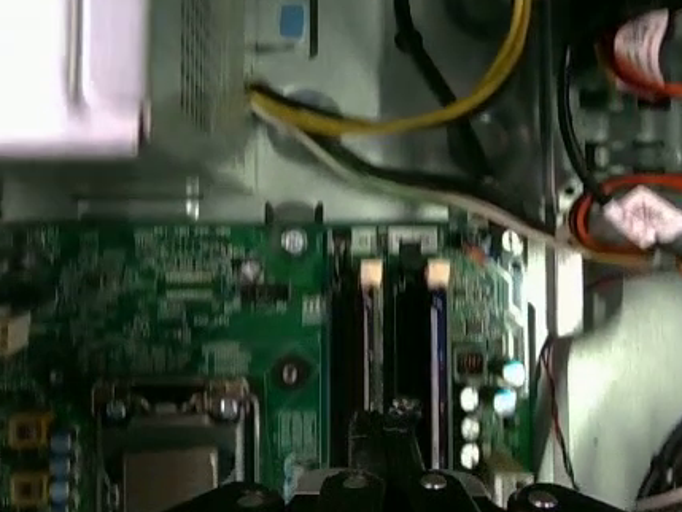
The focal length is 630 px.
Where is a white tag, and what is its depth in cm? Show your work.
Pixel: (643, 215)
Endpoints: (618, 200), (674, 237)
Span in pixels = sqrt((674 - 618)^2 + (237 - 200)^2) = 67 px
Physical span ≈ 1.4 cm
Distance = focal length * physical span / span in pixels = 630 * 1.4 / 67 = 13.2 cm
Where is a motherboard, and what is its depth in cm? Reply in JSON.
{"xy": [50, 382], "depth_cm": 20.2}
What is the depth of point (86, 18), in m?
0.068
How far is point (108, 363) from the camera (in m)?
0.203
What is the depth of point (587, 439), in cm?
22.5
